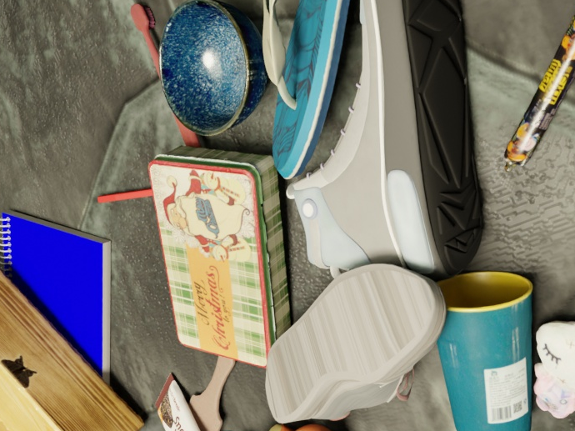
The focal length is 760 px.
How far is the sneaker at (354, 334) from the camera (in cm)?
63.3
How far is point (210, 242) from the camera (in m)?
0.690
